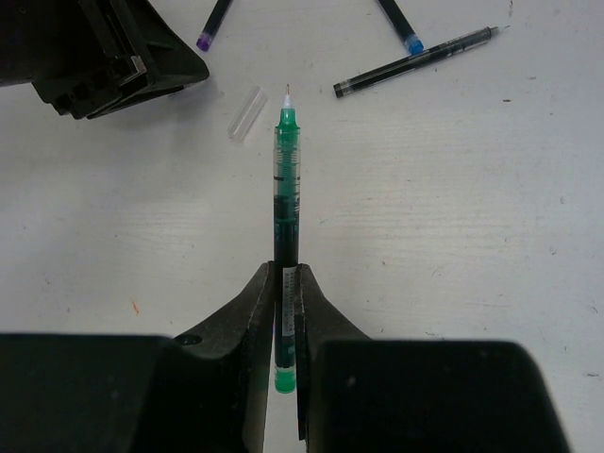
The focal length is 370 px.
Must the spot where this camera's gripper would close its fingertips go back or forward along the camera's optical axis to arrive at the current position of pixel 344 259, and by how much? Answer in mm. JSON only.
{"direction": "forward", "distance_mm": 104}

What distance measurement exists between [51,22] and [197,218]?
14.5 centimetres

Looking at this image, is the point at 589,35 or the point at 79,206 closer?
the point at 589,35

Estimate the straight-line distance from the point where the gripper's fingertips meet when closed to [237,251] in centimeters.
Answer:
13.0

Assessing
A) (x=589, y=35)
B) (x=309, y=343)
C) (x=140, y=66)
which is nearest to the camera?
(x=309, y=343)

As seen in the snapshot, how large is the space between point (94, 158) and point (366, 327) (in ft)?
0.871

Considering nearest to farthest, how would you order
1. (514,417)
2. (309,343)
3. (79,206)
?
(514,417), (309,343), (79,206)

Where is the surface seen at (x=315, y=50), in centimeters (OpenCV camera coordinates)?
(1.0, -13.9, 28.1)

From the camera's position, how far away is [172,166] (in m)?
0.296

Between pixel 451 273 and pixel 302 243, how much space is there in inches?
3.96

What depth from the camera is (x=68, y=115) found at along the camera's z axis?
1.083 ft

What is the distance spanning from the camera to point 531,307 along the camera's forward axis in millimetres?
222

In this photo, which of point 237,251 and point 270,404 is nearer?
point 270,404

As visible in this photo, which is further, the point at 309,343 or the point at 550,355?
the point at 550,355

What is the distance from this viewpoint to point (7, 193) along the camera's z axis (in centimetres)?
33.4

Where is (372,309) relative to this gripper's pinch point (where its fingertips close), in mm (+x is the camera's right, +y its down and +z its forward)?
(52, 34, 94)

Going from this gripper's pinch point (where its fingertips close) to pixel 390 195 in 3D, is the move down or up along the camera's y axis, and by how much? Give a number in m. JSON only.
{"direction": "up", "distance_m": 0.041}

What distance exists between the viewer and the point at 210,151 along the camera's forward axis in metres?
0.290

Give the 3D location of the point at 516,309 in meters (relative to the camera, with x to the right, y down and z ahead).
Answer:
(0.131, 0.047, 0.223)

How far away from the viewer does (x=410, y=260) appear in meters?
0.243

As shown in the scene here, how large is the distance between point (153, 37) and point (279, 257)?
18.3 cm

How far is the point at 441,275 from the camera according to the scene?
0.776 feet

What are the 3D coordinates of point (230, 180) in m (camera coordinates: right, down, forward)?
(-0.055, -0.039, 0.282)

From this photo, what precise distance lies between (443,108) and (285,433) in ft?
0.802

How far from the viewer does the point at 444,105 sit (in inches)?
9.91

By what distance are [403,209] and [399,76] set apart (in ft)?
0.317

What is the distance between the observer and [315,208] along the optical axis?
26.3 cm
